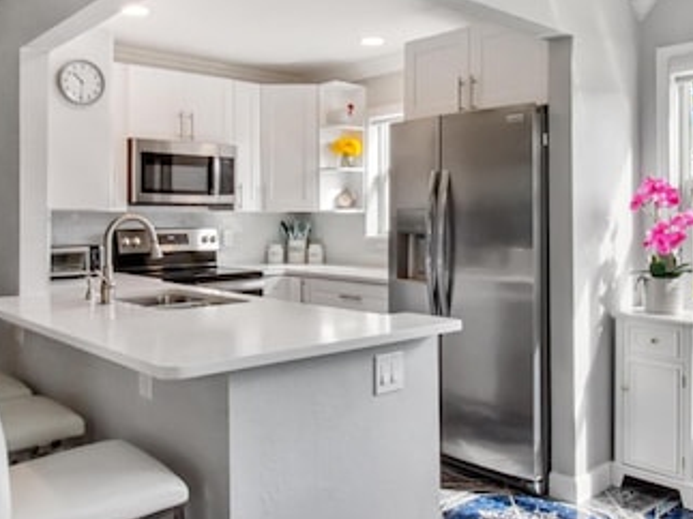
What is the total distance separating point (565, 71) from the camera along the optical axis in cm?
335

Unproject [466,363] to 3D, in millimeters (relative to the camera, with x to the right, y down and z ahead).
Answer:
(595, 522, 3620)

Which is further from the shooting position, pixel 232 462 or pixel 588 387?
pixel 588 387

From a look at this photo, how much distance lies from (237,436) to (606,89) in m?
2.55

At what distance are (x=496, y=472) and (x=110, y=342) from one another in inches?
87.2

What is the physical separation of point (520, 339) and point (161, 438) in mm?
1821

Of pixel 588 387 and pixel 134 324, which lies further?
pixel 588 387

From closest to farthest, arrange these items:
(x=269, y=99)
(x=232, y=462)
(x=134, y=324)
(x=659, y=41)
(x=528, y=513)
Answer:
(x=232, y=462), (x=134, y=324), (x=528, y=513), (x=659, y=41), (x=269, y=99)

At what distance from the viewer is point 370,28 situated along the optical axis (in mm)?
4473

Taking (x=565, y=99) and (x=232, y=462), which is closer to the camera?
(x=232, y=462)

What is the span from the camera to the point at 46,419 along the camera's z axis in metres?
2.51

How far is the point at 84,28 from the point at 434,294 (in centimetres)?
201

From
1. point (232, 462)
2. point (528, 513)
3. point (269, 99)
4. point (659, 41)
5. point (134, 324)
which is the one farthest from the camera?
point (269, 99)

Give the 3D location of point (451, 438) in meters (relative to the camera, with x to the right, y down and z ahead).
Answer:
(0.54, 0.92, 3.69)

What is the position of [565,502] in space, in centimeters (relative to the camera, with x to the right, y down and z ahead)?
(100, 112, 329)

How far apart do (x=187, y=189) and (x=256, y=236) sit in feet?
3.40

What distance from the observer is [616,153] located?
142 inches

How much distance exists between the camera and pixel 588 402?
340 cm

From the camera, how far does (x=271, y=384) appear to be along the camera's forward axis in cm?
200

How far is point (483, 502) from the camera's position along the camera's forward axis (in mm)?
3274

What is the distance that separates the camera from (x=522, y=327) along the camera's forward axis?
3382 millimetres

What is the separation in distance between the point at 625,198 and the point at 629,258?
11.8 inches

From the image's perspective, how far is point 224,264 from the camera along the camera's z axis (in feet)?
18.4
